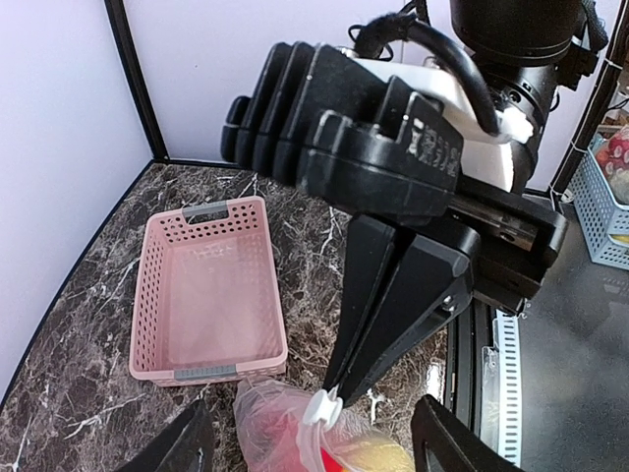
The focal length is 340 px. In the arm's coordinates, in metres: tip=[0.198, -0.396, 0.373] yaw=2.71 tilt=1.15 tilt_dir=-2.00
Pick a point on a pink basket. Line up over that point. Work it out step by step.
Pink basket: at (208, 322)
Spot straight below the gripper: (318, 468)
Gap right in the image: about -0.167 m
Gap up in the image: about 0.216 m
Image right, in the arm's axes = (cos(yaw), sin(yaw)) = (cos(2.71), sin(2.71)) = (-0.908, 0.418)
Image up, in the arm's axes = (-sin(yaw), cos(yaw)) = (-0.418, -0.908)
Move = gap right * image right + gap up * image up = -0.167 * (-0.908, 0.418) + 0.216 * (-0.418, -0.908) = (0.061, -0.266) m
Target = tip + move = (0.198, -0.396) + (0.061, -0.266) = (0.259, -0.662) m
Length of the move = sqrt(0.061^2 + (-0.266)^2) = 0.273 m
Lined up before moving (within 0.02 m)? 0.273 >= 0.02, so no
